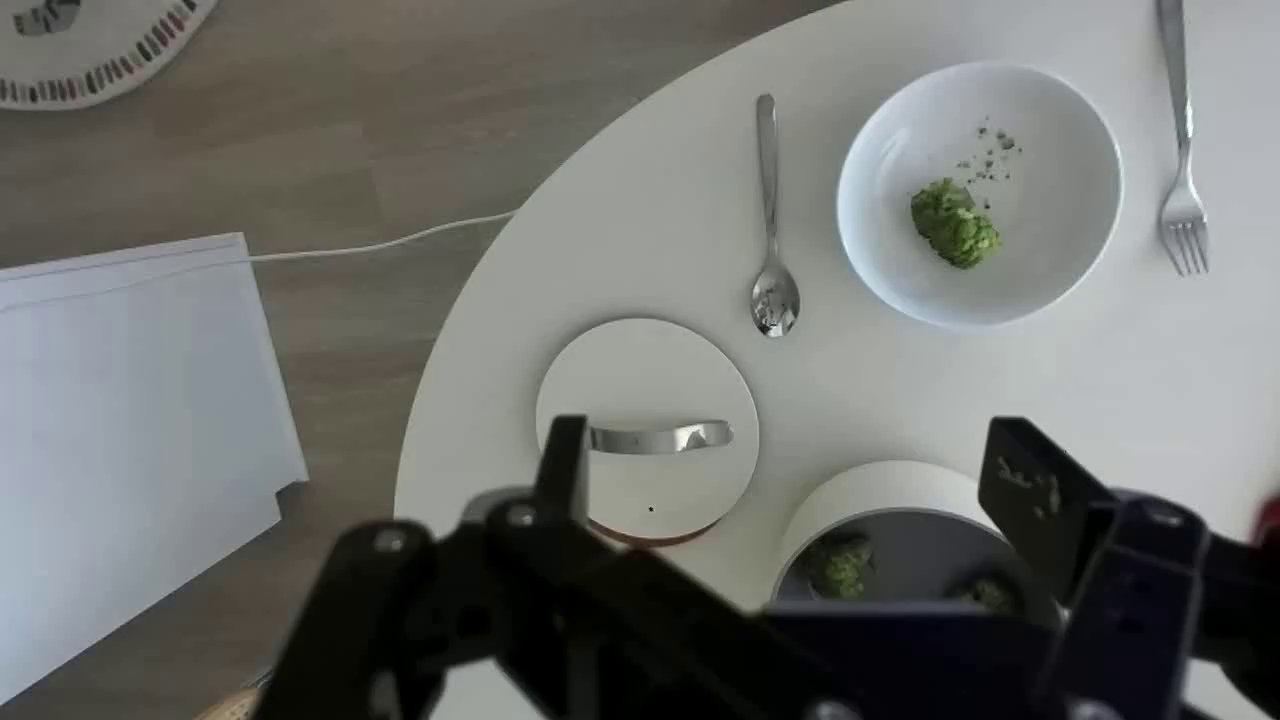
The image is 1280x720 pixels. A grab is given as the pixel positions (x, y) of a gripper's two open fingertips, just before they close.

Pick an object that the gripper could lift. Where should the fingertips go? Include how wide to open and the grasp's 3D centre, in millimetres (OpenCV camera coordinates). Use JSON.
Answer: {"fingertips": [[739, 306], [807, 306]], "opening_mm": 55, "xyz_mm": [103, -46, 597]}

